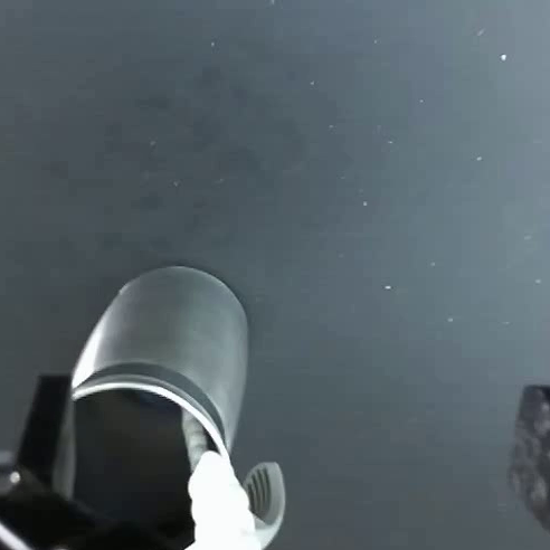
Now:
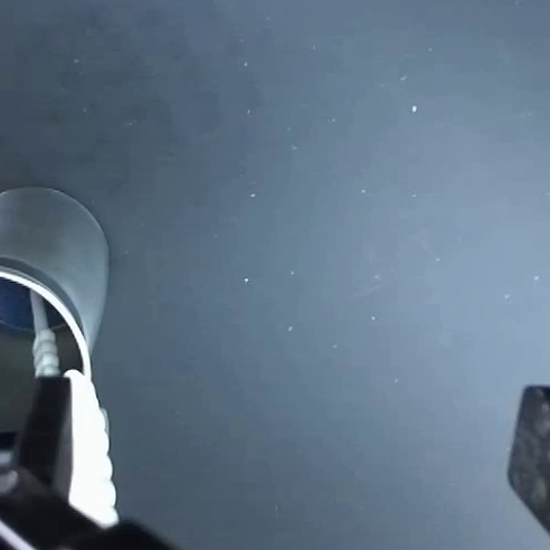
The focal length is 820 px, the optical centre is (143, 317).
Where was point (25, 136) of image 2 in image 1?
[130, 226]
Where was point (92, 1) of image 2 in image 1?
[149, 83]
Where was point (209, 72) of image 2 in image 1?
[281, 104]
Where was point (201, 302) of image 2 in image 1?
[350, 324]
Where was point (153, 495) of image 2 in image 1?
[368, 528]
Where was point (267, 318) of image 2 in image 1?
[424, 319]
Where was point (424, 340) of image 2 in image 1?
out of view
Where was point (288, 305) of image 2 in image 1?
[442, 300]
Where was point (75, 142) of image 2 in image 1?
[177, 215]
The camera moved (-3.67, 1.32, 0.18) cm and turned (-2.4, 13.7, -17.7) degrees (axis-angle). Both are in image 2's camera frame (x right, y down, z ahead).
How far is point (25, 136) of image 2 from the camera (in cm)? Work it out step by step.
In image 1: (130, 226)
Lens distortion: small
Without the rotation = (130, 226) rotated by (2.4, -13.7, 17.7) degrees = (-33, 158)
Shift in x = -33 - 25 = -58 px
Pixels from centre = -33 - 143 = -176 px
Depth = (focal length × move right - pixels from centre × move ahead) / shift = (820 × (-3.67) - (-176) × 0.18) / (-58) = (-3009.4 - (-31.68)) / (-58) = -2977.72 / (-58) = 51.3 cm
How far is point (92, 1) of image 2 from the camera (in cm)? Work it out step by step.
In image 1: (149, 83)
Lens distortion: small
Without the rotation = (149, 83) rotated by (2.4, -13.7, 17.7) degrees = (31, 24)
Shift in x = 31 - 92 = -61 px
Pixels from centre = 31 - 143 = -112 px
Depth = (focal length × move right - pixels from centre × move ahead) / shift = (820 × (-3.67) - (-112) × 0.18) / (-61) = (-3009.4 - (-20.16)) / (-61) = -2989.24 / (-61) = 49.0 cm
